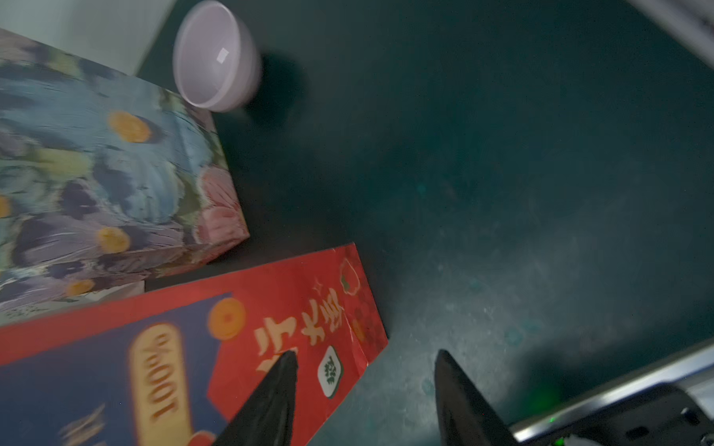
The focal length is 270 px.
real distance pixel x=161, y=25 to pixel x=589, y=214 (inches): 27
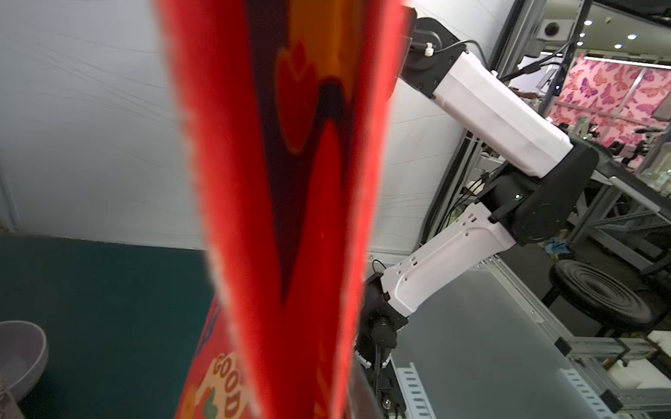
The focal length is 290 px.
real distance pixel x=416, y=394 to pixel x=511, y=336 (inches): 12
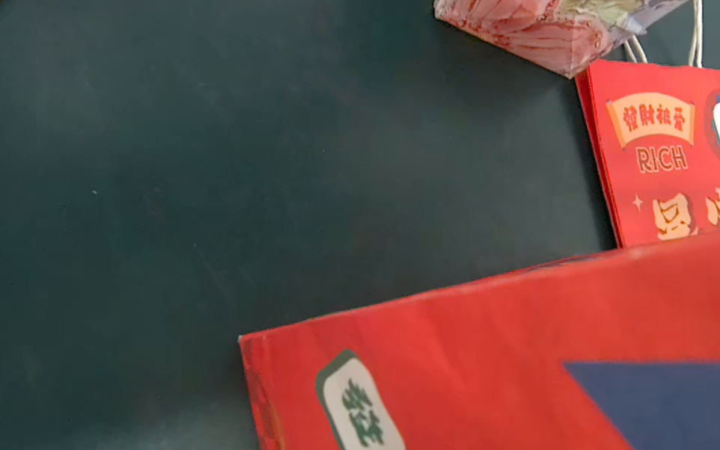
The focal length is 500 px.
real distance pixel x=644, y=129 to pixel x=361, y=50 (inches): 8
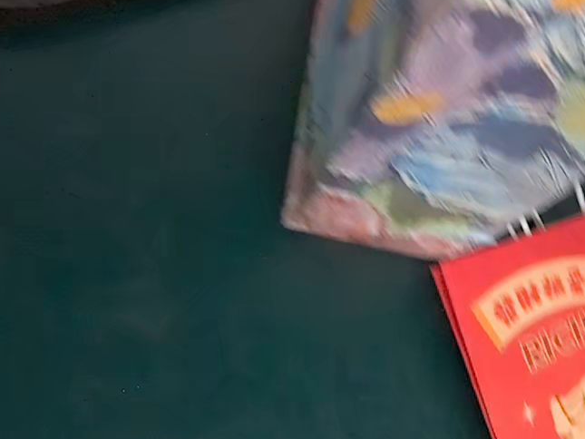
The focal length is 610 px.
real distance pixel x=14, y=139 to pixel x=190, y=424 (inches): 6
